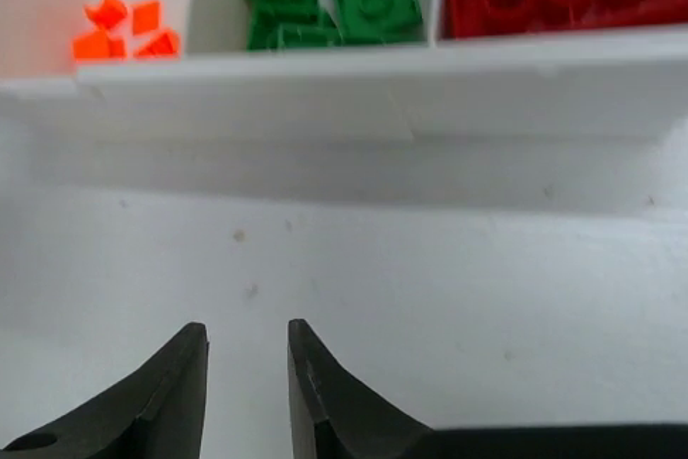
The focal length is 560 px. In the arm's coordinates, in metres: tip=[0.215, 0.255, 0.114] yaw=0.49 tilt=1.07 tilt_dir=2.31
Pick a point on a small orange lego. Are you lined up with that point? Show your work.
Small orange lego: at (145, 12)
Going straight down, the gripper lands at: (349, 335)
Offset right in the image ≈ -0.099 m
Offset up in the image ≈ 0.166 m
Image right, in the arm's axes = (cos(yaw), sin(yaw)) = (cos(0.49), sin(0.49)) = (0.882, 0.471)
Image up, in the arm's axes = (-sin(yaw), cos(yaw)) = (-0.471, 0.882)
Move = offset right × image right + offset up × image up = -0.099 × (0.882, 0.471) + 0.166 × (-0.471, 0.882) = (-0.166, 0.100) m
New position = tip + move = (0.215, 0.255) + (-0.166, 0.100) = (0.049, 0.355) m
Distance to move = √((-0.166)² + 0.100²) = 0.194 m
Lined up (within 0.02 m)? 0.194 ≥ 0.02, so no
